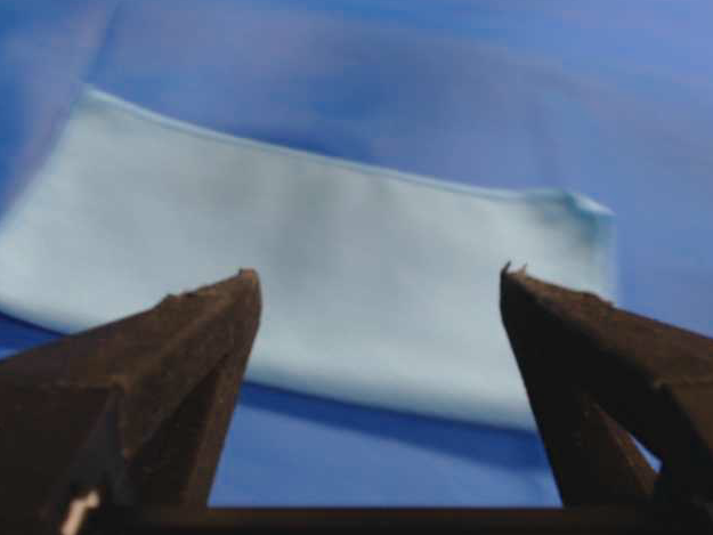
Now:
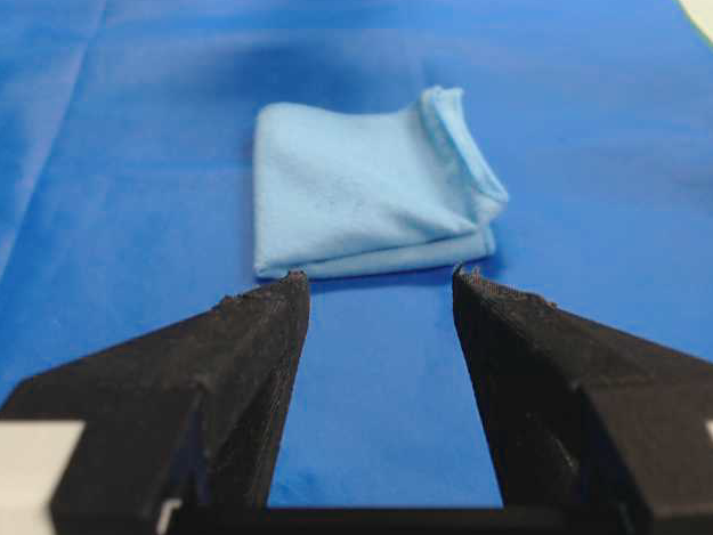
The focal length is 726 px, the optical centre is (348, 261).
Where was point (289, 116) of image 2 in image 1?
[362, 180]
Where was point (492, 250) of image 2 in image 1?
hidden
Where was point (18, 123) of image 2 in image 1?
[24, 123]
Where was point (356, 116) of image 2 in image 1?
[446, 192]
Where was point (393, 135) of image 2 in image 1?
[489, 230]
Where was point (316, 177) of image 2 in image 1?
[386, 282]
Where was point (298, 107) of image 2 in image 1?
[375, 167]
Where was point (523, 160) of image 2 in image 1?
[646, 294]
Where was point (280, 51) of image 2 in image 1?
[361, 71]
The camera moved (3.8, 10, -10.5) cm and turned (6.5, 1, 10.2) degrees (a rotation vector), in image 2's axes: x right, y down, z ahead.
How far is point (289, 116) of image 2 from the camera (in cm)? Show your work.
Match in image 1: (362, 180)
Lens distortion: small
Without the rotation = (362, 180) rotated by (-6.5, -1, -10.2) degrees = (342, 262)
Parallax in y = 262 - 116 = 146 px
Pixels from centre = 262 - 261 = 1 px
Depth = (focal length * move down - pixels from centre * move ahead) / parallax = (726 * 10 - 1 * (-10.5)) / 146 = (7260 - (-10.5)) / 146 = 7270.5 / 146 = 49.8 cm
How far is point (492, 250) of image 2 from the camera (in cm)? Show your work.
Match in image 1: hidden, so can't triangulate
Depth: about 41.6 cm
